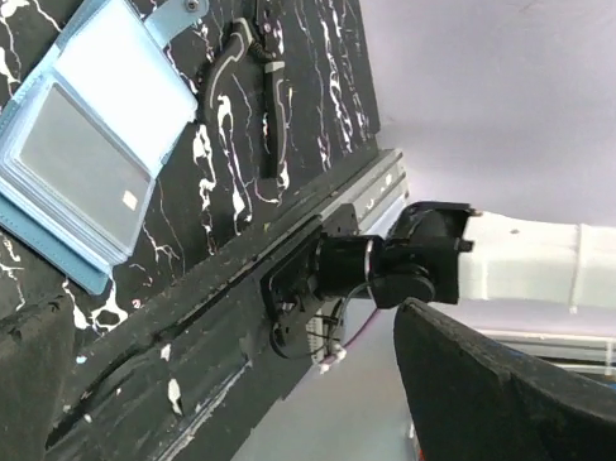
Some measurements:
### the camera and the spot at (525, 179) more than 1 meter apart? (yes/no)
no

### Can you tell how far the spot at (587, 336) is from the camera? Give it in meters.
about 0.745 meters

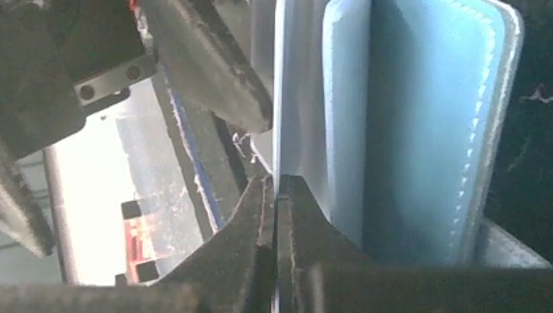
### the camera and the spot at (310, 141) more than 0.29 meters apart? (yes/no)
no

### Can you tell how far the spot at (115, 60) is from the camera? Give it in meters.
about 0.226 meters

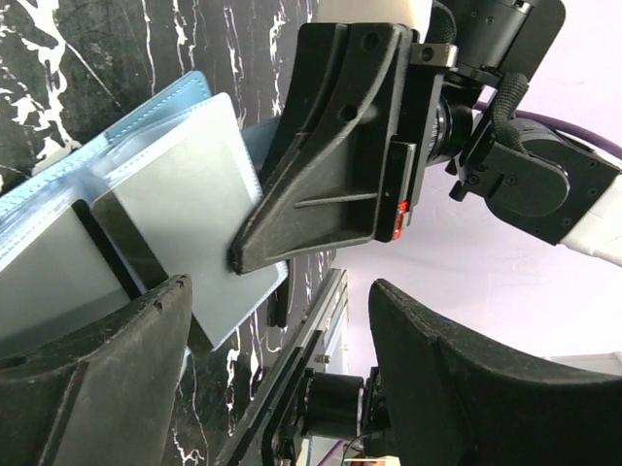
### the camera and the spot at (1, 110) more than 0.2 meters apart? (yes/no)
no

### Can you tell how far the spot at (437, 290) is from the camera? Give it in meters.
about 0.667 meters

